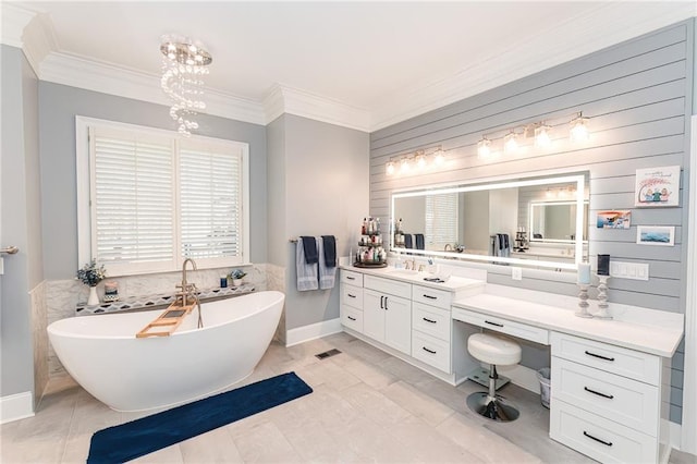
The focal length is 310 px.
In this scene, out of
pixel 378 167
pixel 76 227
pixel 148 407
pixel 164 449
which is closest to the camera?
pixel 164 449

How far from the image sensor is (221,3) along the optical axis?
2207mm

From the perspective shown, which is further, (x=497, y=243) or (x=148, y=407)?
(x=497, y=243)

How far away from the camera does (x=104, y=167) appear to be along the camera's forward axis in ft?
10.2

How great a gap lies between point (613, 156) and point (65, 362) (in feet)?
14.1

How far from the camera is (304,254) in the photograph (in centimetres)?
376

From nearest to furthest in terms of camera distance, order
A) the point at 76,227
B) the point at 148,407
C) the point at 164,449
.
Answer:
the point at 164,449
the point at 148,407
the point at 76,227

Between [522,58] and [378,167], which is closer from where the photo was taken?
[522,58]

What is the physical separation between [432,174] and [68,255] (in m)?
3.87

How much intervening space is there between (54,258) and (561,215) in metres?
4.59

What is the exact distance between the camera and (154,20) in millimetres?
2385

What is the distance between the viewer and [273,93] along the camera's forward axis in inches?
144

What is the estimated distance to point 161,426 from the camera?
7.40 ft

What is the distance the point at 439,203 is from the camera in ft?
11.7

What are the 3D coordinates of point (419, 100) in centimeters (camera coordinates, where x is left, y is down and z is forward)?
(-84, -155, 362)

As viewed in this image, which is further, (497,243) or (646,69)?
(497,243)

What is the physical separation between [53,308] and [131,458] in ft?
6.06

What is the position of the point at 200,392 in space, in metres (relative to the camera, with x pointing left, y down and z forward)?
(1.28, 1.39, 2.64)

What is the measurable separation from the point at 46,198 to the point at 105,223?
1.59ft

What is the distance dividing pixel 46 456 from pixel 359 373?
2.33m

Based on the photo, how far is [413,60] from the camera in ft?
9.79

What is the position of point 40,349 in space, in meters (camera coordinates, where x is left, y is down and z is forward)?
(2.70, 1.03, 2.68)

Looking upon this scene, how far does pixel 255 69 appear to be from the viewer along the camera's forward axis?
316cm
